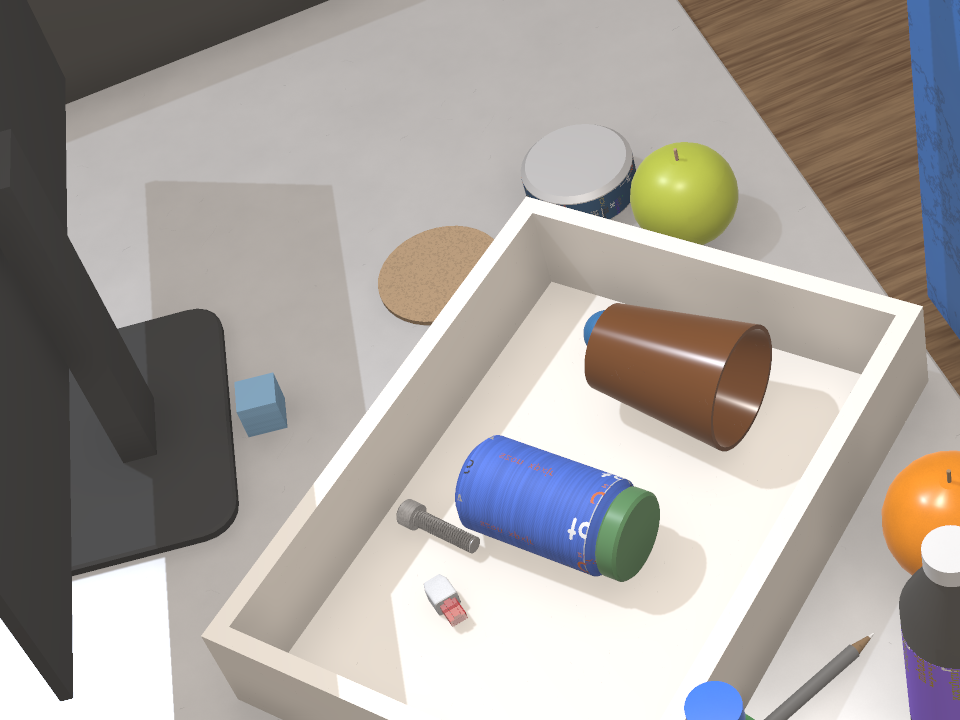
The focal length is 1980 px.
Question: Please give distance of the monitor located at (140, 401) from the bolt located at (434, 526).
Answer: 0.8 feet

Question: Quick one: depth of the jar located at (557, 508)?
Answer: 4.1 feet

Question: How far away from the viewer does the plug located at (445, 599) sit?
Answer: 4.2 feet

